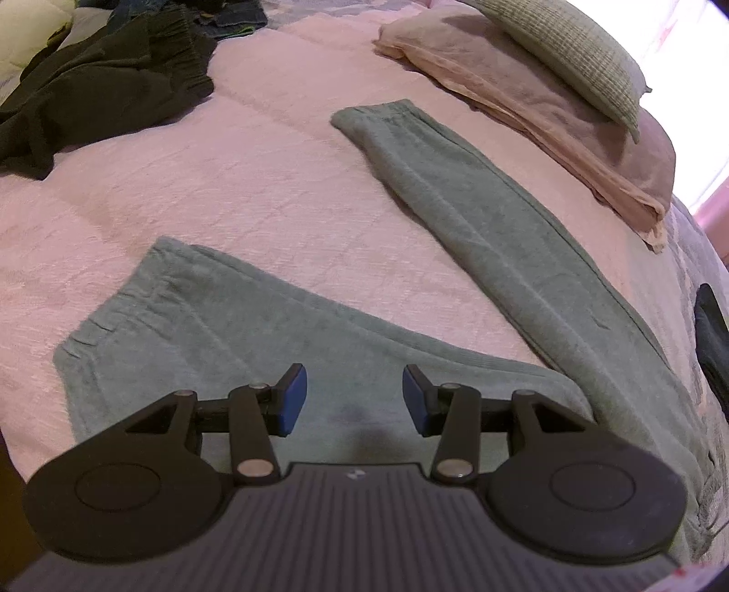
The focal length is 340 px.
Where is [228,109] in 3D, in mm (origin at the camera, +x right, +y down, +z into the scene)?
(-158, -232, 331)

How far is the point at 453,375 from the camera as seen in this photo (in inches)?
8.91

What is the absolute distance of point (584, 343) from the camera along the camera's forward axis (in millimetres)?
270

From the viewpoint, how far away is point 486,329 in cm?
26.9

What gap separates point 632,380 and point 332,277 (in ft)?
1.164

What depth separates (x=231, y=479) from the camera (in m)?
0.061

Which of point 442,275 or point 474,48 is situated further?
point 474,48

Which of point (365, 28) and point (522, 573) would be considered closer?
point (522, 573)

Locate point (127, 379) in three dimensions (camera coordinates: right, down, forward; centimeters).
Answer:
(-13.9, 4.4, 16.3)

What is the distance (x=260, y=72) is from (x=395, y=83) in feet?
0.699

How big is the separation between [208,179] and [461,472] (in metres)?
0.300

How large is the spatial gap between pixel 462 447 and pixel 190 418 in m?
0.070

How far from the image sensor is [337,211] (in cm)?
28.7

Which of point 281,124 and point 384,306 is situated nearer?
point 384,306

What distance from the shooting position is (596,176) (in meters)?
0.470

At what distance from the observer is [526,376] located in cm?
24.1

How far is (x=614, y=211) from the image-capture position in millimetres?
491
